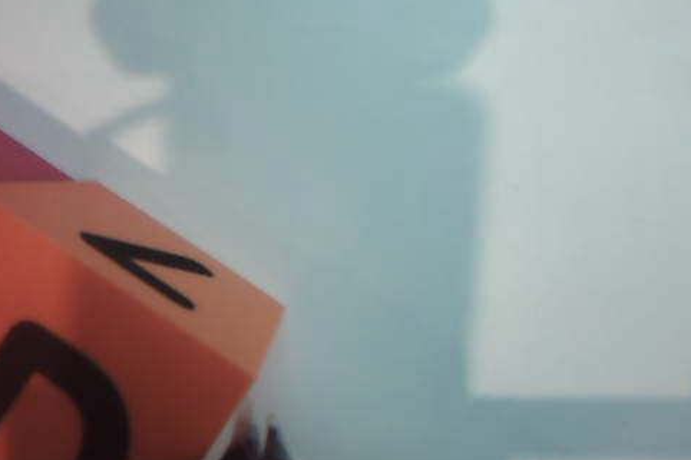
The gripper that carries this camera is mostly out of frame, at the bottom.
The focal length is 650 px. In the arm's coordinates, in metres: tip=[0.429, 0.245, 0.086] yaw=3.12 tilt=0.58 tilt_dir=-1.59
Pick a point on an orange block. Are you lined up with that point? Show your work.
Orange block: pixel (62, 353)
Spot straight below the gripper: (284, 361)
Gap right in the image: about -0.028 m
Gap up in the image: about 0.013 m
Image right, in the arm's axes = (cos(yaw), sin(yaw)) = (cos(3.12), sin(3.12)) = (-1.000, 0.022)
Image up, in the arm's axes = (-sin(yaw), cos(yaw)) = (-0.022, -1.000)
Move = gap right * image right + gap up * image up = -0.028 * (-1.000, 0.022) + 0.013 * (-0.022, -1.000) = (0.028, -0.014) m
Goal = tip + move = (0.429, 0.245) + (0.028, -0.014) = (0.457, 0.231) m
Length of the move = sqrt(0.028^2 + (-0.014)^2) = 0.031 m
Lined up (within 0.02 m)? 0.031 >= 0.02, so no
